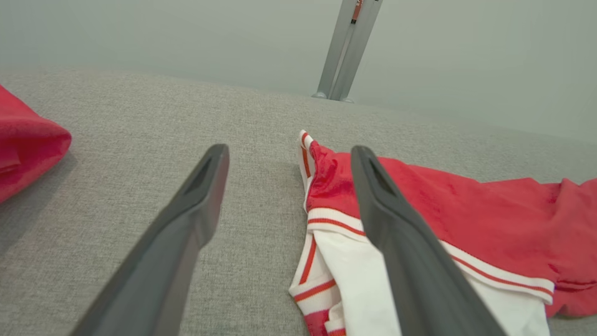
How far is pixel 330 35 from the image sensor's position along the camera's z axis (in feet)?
2.162

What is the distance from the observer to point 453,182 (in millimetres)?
261

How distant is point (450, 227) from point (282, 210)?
0.125 metres

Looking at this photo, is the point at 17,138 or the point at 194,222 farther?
the point at 17,138

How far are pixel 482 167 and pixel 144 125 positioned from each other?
0.366 meters

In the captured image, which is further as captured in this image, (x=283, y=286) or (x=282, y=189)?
(x=282, y=189)

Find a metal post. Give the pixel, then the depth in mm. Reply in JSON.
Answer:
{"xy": [357, 17], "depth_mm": 638}

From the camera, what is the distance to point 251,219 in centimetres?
22.4

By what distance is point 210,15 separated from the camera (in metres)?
0.602

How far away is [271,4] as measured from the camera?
1.978 ft

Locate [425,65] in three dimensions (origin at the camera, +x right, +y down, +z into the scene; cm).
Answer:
(30.3, -24.4, 72.4)

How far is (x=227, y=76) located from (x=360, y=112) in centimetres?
39.9

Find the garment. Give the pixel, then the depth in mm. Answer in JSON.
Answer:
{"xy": [474, 217], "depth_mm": 242}

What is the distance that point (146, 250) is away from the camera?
6.7 centimetres

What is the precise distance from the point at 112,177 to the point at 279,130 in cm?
16.3

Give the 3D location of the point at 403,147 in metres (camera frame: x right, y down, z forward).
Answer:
(0.119, -0.024, 0.353)

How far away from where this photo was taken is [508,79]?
2.536 ft

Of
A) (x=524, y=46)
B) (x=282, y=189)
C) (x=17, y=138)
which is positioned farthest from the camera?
(x=524, y=46)

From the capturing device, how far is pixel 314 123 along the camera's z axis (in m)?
0.350
